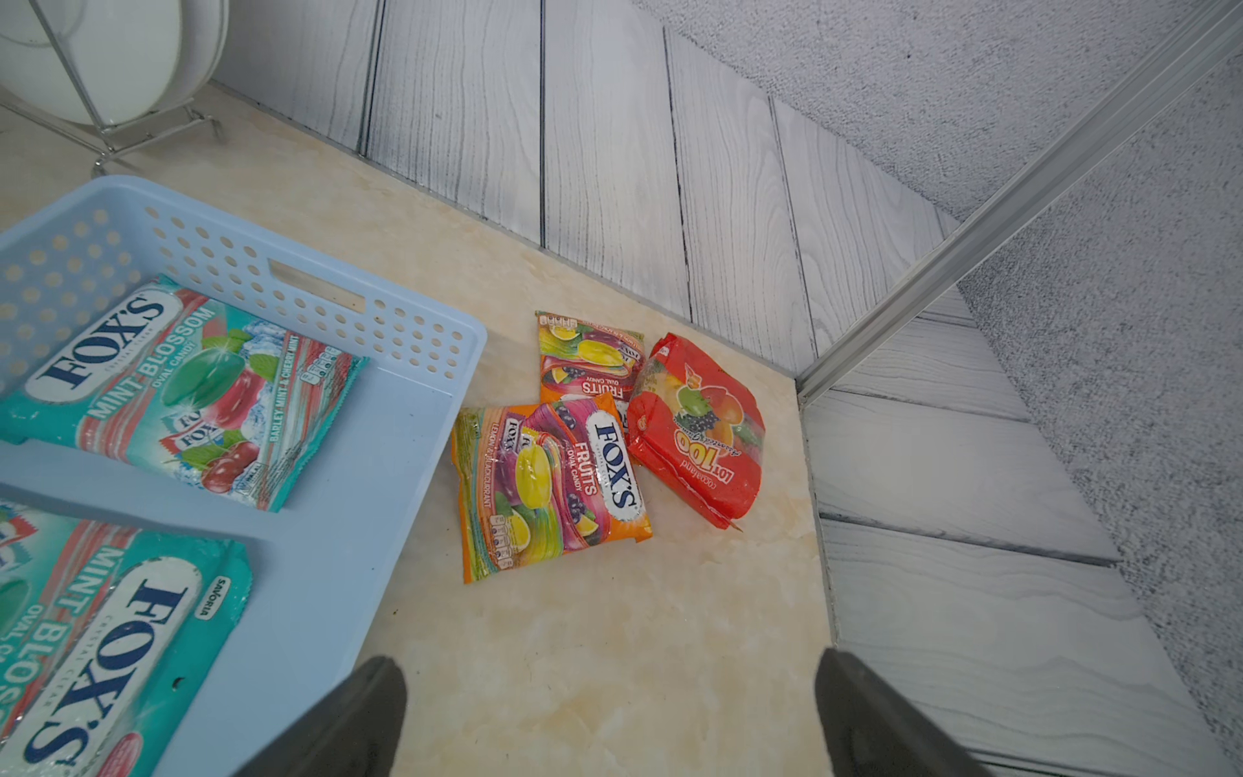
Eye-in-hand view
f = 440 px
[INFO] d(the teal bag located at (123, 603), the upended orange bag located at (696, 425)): 39 cm
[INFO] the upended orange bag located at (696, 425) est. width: 15 cm
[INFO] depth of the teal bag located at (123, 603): 22 cm
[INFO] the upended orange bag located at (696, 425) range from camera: 41 cm
